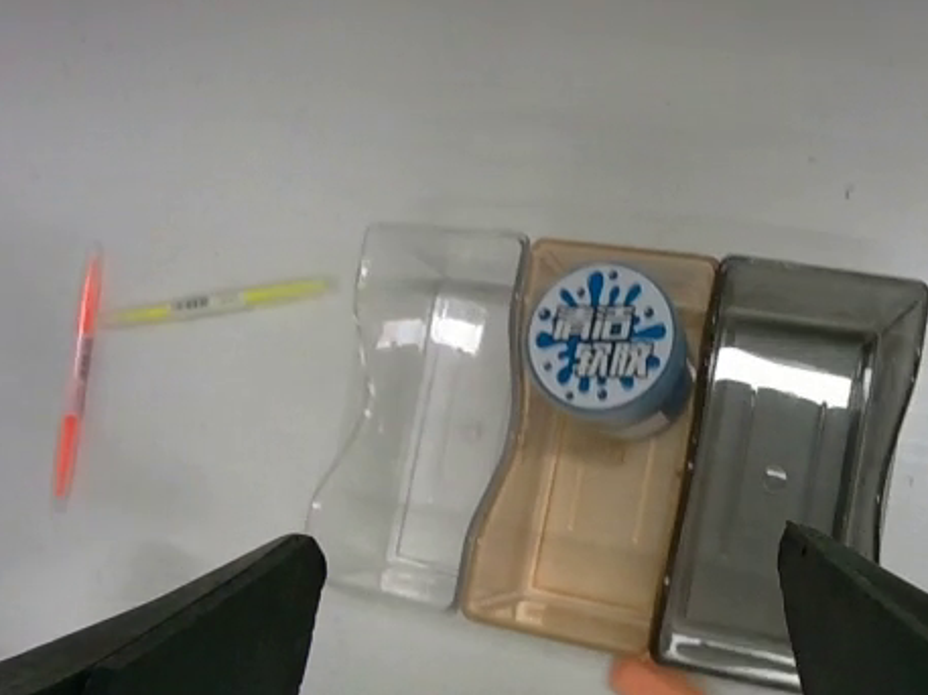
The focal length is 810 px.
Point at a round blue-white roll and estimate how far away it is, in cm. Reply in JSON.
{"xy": [606, 336], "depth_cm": 31.6}
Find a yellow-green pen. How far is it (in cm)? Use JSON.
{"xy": [269, 295], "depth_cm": 43.7}
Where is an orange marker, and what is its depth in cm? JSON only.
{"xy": [92, 287], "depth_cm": 46.5}
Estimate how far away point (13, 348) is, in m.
0.473
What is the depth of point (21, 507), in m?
0.460
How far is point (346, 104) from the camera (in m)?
0.439
